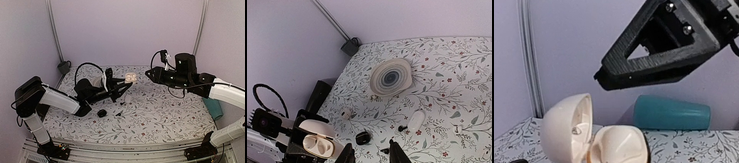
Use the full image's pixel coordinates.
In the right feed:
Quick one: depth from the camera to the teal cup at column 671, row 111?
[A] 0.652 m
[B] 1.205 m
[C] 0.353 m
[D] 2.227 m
[A] 0.652 m

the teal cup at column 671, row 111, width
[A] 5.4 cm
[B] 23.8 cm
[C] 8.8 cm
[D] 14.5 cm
[C] 8.8 cm

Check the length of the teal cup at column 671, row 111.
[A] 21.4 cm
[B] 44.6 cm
[A] 21.4 cm

